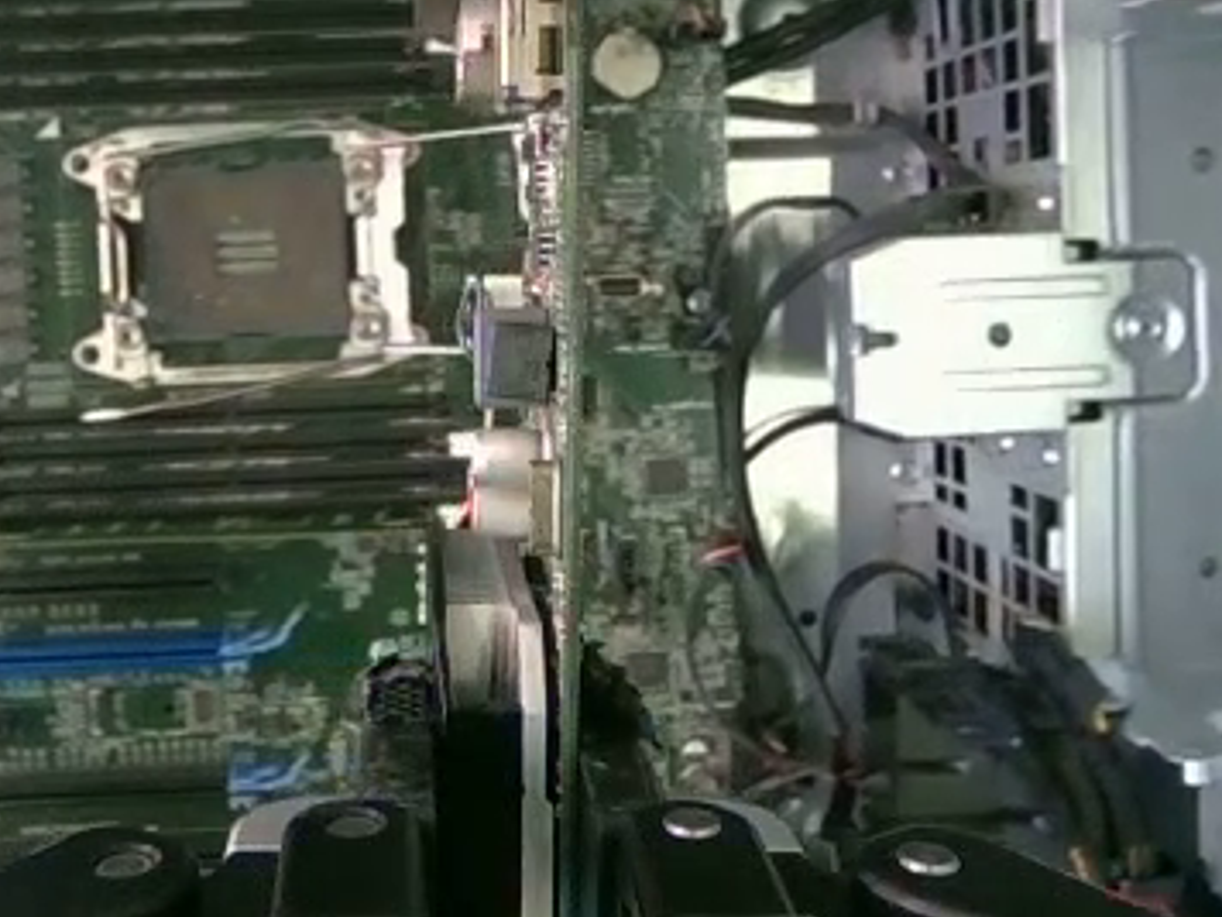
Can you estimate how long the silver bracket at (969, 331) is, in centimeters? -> 8.9 centimeters
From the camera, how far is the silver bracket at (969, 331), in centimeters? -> 32.4 centimeters
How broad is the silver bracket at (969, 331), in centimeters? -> 4.7 centimeters
